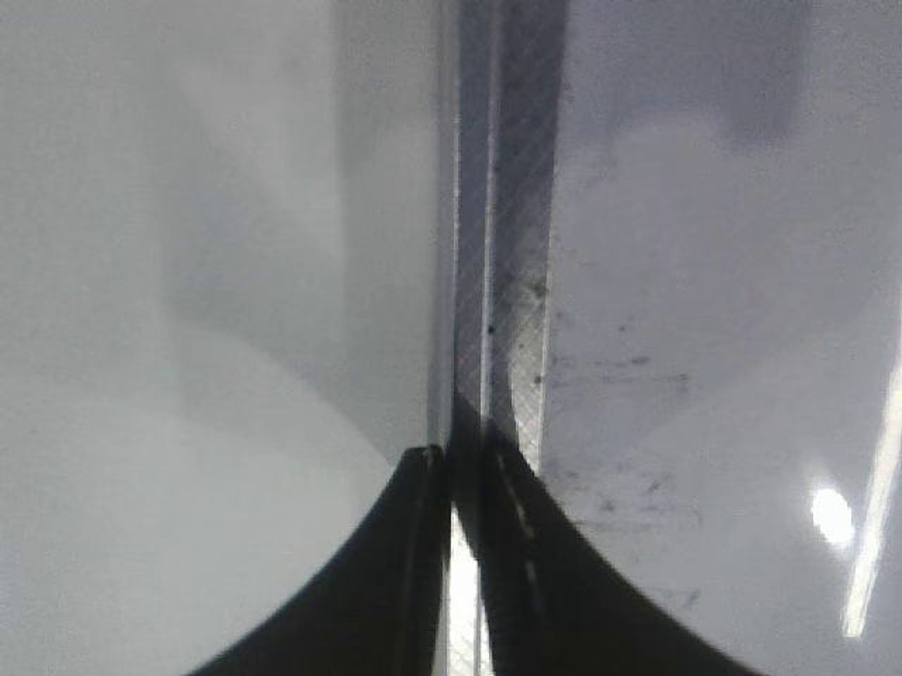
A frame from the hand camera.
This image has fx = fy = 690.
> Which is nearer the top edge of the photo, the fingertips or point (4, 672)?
the fingertips
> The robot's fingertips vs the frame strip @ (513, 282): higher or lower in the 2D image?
lower
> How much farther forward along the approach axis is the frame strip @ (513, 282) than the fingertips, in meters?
0.009
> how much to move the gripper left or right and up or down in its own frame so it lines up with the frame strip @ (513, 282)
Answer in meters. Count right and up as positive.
(0.008, 0.040)
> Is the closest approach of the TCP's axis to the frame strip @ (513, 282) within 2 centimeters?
no
